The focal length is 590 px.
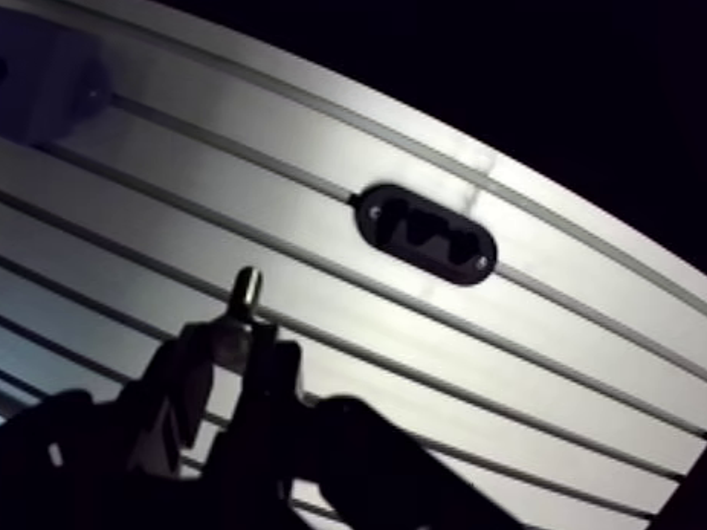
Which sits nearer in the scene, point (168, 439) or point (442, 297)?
point (168, 439)

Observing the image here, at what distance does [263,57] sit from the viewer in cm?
37.0

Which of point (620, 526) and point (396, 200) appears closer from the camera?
point (396, 200)

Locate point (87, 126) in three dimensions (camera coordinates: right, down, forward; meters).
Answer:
(-0.186, -0.100, 0.375)

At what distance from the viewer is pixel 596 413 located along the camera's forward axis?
0.45 m

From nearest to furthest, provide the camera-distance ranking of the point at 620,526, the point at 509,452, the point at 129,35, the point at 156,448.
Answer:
the point at 156,448
the point at 129,35
the point at 509,452
the point at 620,526

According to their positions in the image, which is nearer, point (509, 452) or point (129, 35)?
point (129, 35)

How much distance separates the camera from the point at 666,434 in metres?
0.46

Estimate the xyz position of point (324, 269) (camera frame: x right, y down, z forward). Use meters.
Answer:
(-0.020, 0.003, 0.414)

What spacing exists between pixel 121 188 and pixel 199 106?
3.18 inches

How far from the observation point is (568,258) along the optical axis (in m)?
0.41

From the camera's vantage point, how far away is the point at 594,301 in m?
0.42

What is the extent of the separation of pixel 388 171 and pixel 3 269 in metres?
0.30

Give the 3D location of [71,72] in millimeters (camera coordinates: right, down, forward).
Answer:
(-180, -126, 330)

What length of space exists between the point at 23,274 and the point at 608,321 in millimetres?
463

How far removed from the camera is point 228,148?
391mm

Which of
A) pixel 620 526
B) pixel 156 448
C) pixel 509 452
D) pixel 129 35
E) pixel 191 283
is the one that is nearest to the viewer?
pixel 156 448

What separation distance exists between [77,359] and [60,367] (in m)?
0.02

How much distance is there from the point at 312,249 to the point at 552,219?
0.577 ft

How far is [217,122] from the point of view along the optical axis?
0.38 m

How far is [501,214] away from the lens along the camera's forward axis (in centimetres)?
40.3

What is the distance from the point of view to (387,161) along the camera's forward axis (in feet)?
1.28

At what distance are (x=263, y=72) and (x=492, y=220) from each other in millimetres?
187
